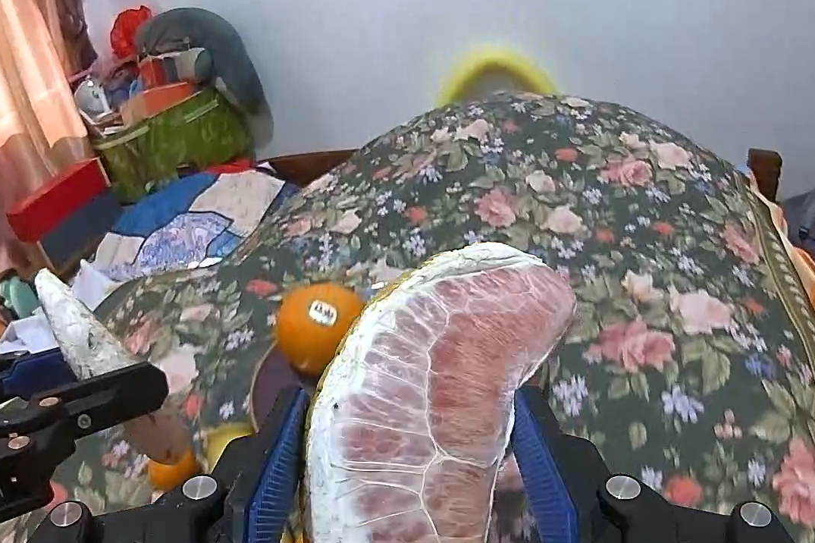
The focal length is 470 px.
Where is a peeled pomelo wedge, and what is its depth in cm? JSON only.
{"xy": [409, 425], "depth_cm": 10.6}
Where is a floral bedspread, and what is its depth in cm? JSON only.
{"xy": [695, 364], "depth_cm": 26.8}
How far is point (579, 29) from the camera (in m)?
1.180
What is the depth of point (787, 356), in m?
0.260
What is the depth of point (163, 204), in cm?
102.3
